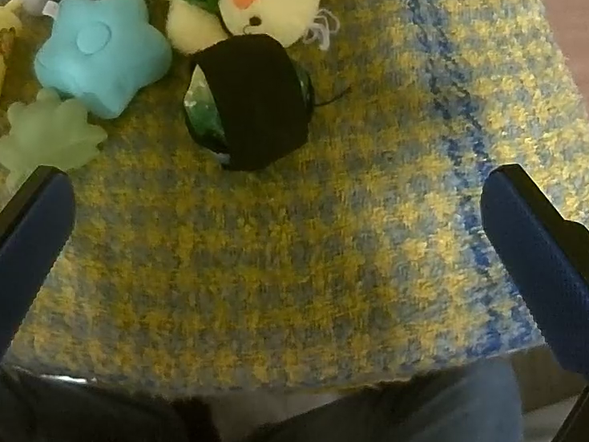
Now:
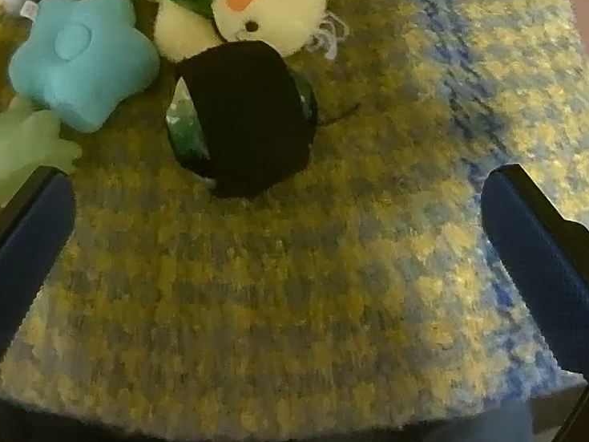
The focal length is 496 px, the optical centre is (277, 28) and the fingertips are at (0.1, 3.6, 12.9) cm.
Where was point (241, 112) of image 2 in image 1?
[250, 95]
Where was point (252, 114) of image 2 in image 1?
[260, 96]
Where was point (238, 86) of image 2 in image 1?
[247, 74]
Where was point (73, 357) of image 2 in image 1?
[102, 321]
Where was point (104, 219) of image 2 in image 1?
[126, 196]
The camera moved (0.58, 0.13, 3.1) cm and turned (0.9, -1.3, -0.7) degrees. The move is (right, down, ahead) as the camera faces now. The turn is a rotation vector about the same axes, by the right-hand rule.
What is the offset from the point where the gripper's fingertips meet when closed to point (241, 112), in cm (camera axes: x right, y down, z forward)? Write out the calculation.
In image 1: (250, 95)
Lens distortion: small
Without the rotation = (250, 95) rotated by (-0.9, 1.3, 0.7) degrees = (260, 103)
Disparity in x = 260 - 241 = 19 px
Pixels from centre = 260 - 277 = -17 px
Depth = (focal length · move right - pixels from centre · move ahead) / disparity = (496 · 0.58 - (-17) · 3.1) / 19 = (287.68 - (-52.7)) / 19 = 340.38 / 19 = 17.9 cm
Right of the camera = (x - centre x) · depth / focal length = (241 - 277) · 17.9 / 496 = -1.3 cm
Down from the camera = (y - centre y) · depth / focal length = (112 - 28) · 17.9 / 496 = 3.0 cm
Offset = (right, down, depth) - fingertips = (-1.3, 3.0, 17.9) - (0.1, 3.6, 12.9) = (-1.4, -0.6, 5.0) cm
If I closed now, would that point be between the fingertips? no
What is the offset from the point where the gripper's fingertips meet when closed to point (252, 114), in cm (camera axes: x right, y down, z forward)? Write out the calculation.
In image 1: (260, 96)
Lens distortion: small
Without the rotation = (260, 96) rotated by (-0.9, 1.3, 0.7) degrees = (270, 104)
Disparity in x = 270 - 252 = 18 px
Pixels from centre = 270 - 277 = -7 px
Depth = (focal length · move right - pixels from centre · move ahead) / disparity = (496 · 0.58 - (-7) · 3.1) / 18 = (287.68 - (-21.7)) / 18 = 309.38 / 18 = 17.2 cm
Right of the camera = (x - centre x) · depth / focal length = (252 - 277) · 17.2 / 496 = -0.9 cm
Down from the camera = (y - centre y) · depth / focal length = (114 - 28) · 17.2 / 496 = 3.0 cm
Offset = (right, down, depth) - fingertips = (-0.9, 3.0, 17.2) - (0.1, 3.6, 12.9) = (-1.0, -0.6, 4.3) cm
If I closed now, would that point be between the fingertips? no
